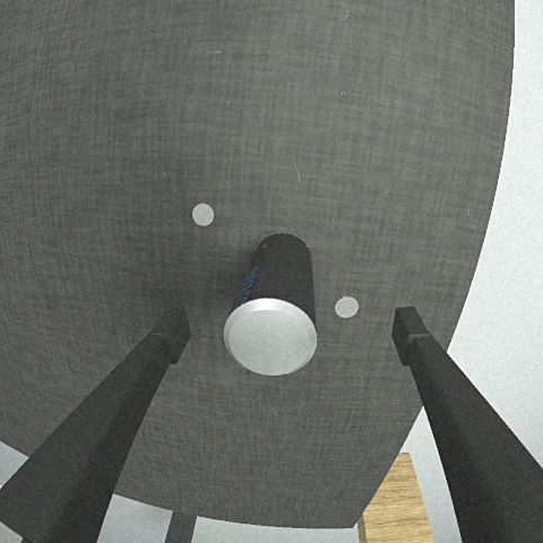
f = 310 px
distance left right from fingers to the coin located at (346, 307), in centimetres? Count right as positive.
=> 4.7
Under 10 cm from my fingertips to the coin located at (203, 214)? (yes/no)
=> no
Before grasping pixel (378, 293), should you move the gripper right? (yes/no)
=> yes
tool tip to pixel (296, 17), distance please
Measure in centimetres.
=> 24.9
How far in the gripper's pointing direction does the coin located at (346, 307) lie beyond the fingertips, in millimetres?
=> 151
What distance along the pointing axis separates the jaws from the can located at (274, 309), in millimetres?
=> 21
